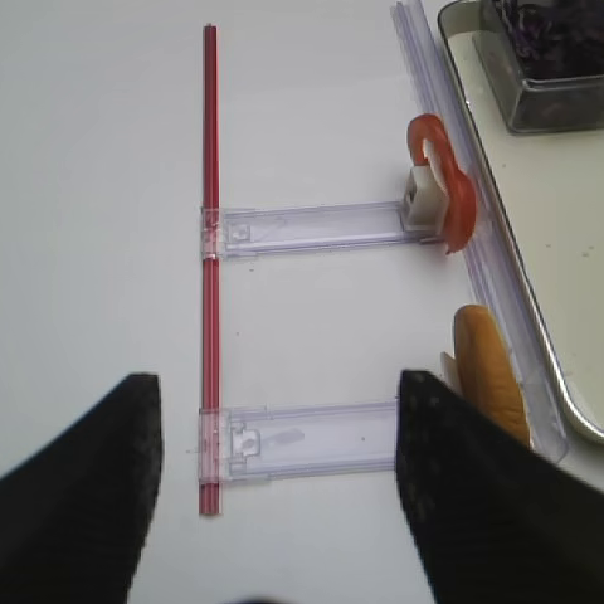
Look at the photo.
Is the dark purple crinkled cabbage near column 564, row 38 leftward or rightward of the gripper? right
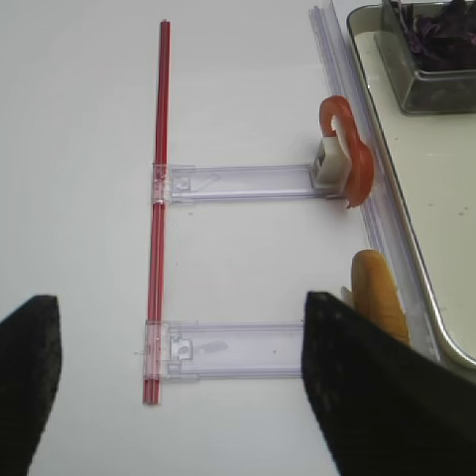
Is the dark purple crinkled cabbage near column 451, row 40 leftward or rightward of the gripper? right
